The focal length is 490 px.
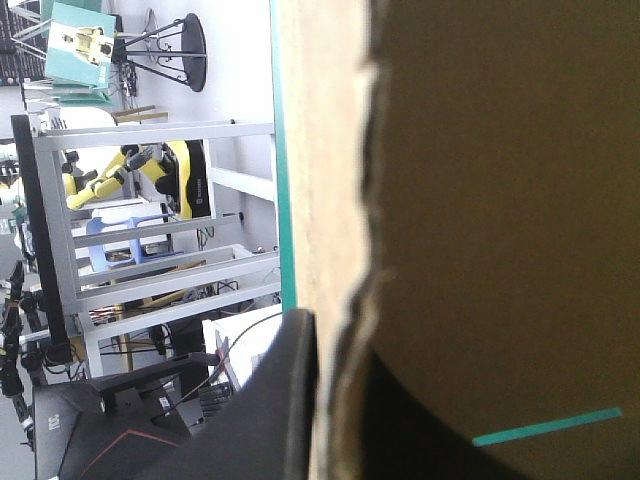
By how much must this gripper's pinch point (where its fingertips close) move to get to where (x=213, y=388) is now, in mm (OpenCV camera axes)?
(-367, 585, 1647)

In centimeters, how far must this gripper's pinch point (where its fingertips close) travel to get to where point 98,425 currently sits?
157.5

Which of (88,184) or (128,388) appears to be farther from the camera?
(88,184)

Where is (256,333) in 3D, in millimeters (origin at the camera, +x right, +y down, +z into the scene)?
(-205, 404, 1692)

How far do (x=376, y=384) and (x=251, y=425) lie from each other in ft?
0.073

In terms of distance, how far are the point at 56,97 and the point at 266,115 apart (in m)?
1.628

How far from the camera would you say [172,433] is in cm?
139.6

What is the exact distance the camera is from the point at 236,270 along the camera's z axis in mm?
2302

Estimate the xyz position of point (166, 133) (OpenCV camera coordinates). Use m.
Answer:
(-0.610, -0.334, 2.022)

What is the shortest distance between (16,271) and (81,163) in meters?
1.576

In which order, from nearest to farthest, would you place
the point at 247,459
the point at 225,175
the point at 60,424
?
the point at 247,459 → the point at 60,424 → the point at 225,175

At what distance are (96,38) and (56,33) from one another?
0.239m

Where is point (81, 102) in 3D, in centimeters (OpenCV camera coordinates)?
(-158.5, -76.3, 336.9)

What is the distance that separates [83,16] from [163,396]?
2.828 meters

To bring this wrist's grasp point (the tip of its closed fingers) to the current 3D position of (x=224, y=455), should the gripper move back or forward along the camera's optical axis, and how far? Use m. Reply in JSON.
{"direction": "back", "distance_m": 0.057}

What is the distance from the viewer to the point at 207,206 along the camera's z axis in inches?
136.26

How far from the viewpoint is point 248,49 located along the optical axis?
265.1 cm

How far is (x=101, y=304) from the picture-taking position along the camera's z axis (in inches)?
76.41

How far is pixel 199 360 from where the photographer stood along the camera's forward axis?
1.706 meters

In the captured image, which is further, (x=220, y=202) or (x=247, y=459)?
(x=220, y=202)

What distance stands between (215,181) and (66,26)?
141.0 centimetres

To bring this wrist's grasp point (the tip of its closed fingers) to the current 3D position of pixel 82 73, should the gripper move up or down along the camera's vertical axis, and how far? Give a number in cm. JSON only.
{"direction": "up", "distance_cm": 97.1}

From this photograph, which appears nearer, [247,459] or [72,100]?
[247,459]

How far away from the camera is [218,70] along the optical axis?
3.066 m

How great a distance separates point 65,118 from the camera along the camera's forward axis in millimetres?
3314

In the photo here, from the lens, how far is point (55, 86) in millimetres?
3291

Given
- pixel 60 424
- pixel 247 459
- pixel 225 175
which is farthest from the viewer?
pixel 225 175
